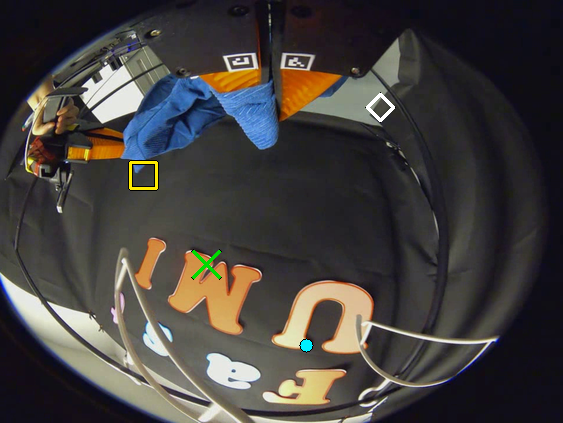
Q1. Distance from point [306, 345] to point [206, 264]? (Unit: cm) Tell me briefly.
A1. The distance separating point [206, 264] and point [306, 345] is roughly 50.8cm.

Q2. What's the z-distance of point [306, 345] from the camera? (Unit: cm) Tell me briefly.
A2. The z-distance from the camera to point [306, 345] is 45.7cm.

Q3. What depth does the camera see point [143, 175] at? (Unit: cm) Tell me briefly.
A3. The estimated depth of point [143, 175] from the camera is 98.4cm.

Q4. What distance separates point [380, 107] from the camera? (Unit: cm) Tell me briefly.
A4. The range from the camera to point [380, 107] is 81.9cm.

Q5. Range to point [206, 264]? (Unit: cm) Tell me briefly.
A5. Point [206, 264] is at a depth of 66.9cm.

